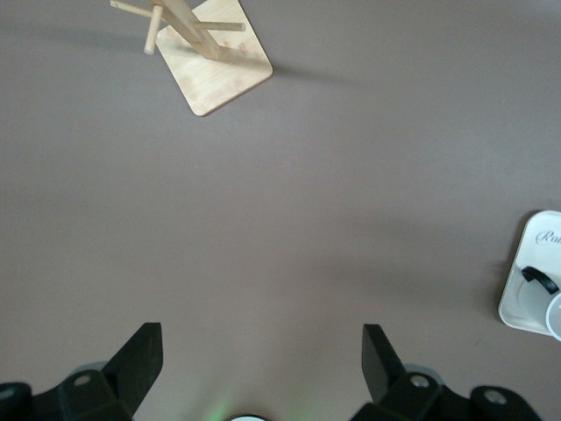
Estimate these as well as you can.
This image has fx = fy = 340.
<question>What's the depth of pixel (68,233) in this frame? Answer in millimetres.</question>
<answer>around 670mm</answer>
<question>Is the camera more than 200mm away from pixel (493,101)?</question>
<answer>yes</answer>
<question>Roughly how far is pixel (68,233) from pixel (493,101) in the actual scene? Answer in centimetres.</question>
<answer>around 82.2cm</answer>
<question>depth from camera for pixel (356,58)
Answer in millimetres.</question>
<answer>around 578mm</answer>
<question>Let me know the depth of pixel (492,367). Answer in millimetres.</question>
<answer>around 646mm</answer>
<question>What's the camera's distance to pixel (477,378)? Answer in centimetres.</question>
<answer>around 65.1cm</answer>
